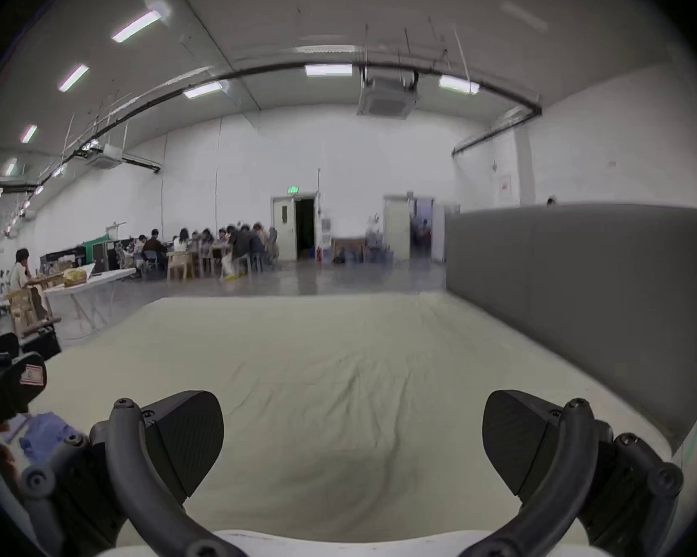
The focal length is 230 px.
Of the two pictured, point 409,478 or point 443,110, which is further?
point 443,110

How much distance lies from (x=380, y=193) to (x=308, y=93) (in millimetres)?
3995

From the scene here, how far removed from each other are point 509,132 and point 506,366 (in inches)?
350.05

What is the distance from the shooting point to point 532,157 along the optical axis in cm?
563.6

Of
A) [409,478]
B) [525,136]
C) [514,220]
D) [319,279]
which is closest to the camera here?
[409,478]

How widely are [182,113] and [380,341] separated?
9.100 meters

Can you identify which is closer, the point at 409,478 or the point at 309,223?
the point at 409,478

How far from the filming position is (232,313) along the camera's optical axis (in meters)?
1.080

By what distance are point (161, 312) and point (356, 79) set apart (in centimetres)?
718.3

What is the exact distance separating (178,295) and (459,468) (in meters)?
4.391

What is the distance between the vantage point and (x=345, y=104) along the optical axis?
21.120ft

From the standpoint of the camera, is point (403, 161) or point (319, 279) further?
point (403, 161)

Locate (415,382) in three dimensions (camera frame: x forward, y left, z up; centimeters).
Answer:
(54.1, -17.1, -26.4)

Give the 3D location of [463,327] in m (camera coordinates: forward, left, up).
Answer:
(0.862, -0.467, -0.198)

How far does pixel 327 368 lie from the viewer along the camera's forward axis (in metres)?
0.621

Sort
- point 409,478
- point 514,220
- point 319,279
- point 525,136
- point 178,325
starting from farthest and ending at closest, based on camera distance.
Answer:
point 525,136, point 319,279, point 178,325, point 514,220, point 409,478

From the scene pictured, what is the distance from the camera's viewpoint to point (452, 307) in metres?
1.111

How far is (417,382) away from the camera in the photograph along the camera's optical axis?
1.776ft

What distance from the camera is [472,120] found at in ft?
21.943

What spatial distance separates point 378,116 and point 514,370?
16.020 feet

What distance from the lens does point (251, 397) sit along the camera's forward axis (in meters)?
0.483

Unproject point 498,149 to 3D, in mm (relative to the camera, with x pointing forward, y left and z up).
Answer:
(6510, -5408, 4761)

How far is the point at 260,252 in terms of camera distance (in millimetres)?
5292
